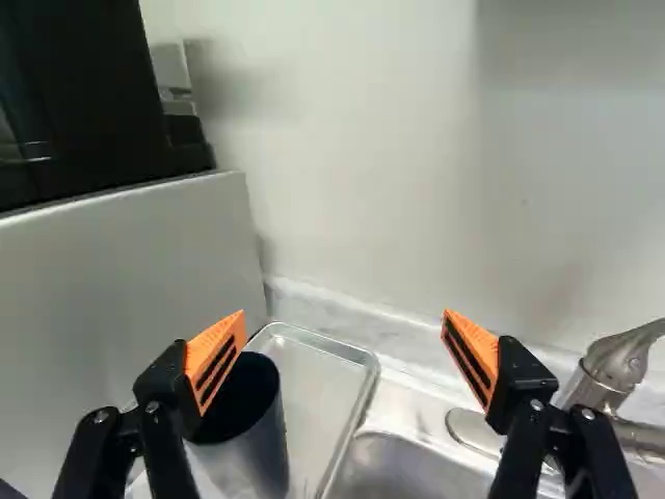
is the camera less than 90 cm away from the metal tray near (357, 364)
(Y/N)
Y
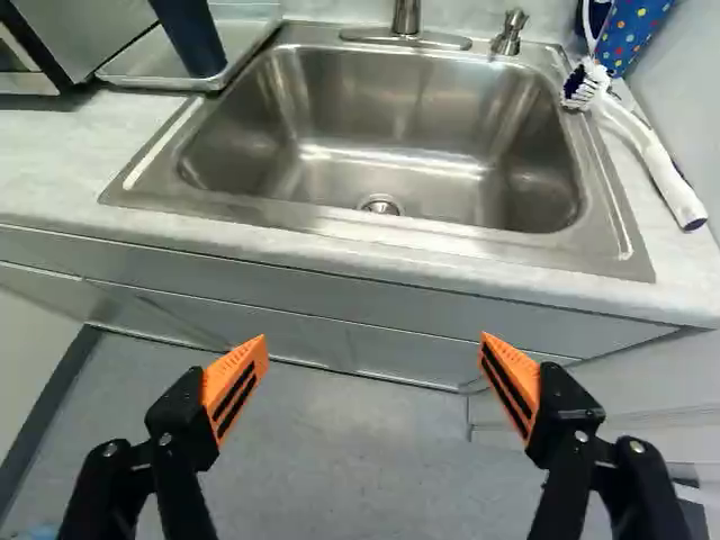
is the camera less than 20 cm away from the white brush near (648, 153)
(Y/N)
N
